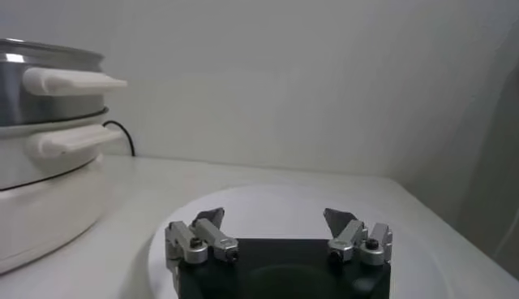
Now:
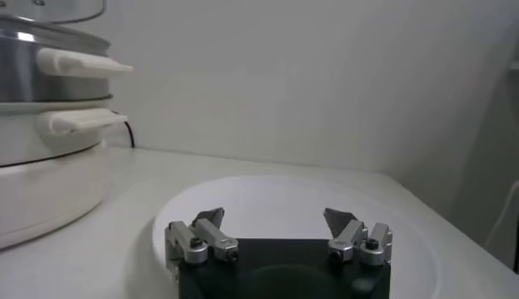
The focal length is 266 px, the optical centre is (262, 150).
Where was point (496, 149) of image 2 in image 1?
[505, 152]
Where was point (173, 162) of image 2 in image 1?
[173, 170]
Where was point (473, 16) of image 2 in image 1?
[479, 15]
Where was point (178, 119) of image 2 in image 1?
[178, 126]
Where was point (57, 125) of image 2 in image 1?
[47, 148]
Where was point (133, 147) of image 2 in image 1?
[133, 155]
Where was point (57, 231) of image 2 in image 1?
[52, 253]
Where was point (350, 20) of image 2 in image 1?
[352, 22]
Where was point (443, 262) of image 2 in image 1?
[452, 280]
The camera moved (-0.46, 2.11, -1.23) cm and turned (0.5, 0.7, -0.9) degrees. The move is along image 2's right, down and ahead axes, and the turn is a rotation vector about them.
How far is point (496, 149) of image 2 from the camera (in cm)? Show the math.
Match in image 1: (505, 152)
Lens distortion: small
With the camera's turn undone = (505, 152) rotated by (-0.5, -0.7, 0.9) degrees = (499, 158)
Parallax in y = 158 − 149 = 9 px, too small to triangulate
Depth by eye ≈ 65.8 cm
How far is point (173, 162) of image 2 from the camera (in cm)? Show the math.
Match in image 1: (173, 170)
Lens distortion: small
With the camera's turn undone = (173, 170) rotated by (-0.5, -0.7, 0.9) degrees = (169, 171)
Parallax in y = 171 − 162 = 9 px, too small to triangulate
Depth by eye ≈ 59.5 cm
